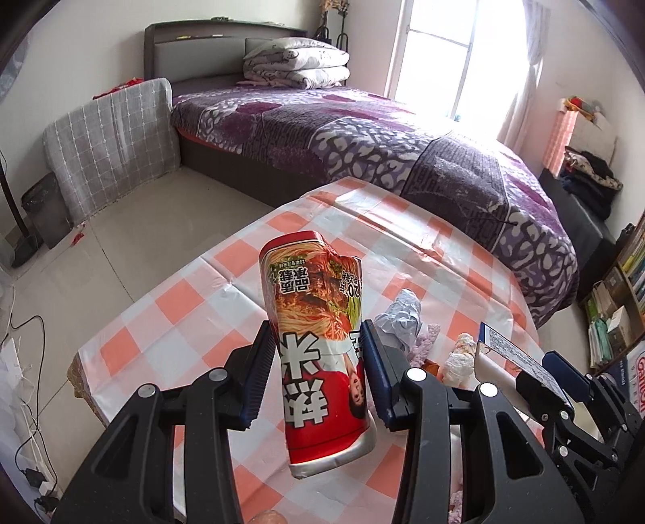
Operator: What's the depth to the spot at (329, 121)?
Robot: 65.5cm
Operator: Which one is less deep in the scene, the spot at (398, 461) or the spot at (279, 253)?
Robot: the spot at (279, 253)
Operator: How far apart, point to point, are the spot at (259, 428) and the spot at (261, 104)?
Robot: 99.8cm
Operator: the camera and the spot at (354, 272) less than 20cm apart? Yes or no?
Robot: yes
Operator: Let me know the depth of the spot at (259, 428).
Robot: 20.7cm
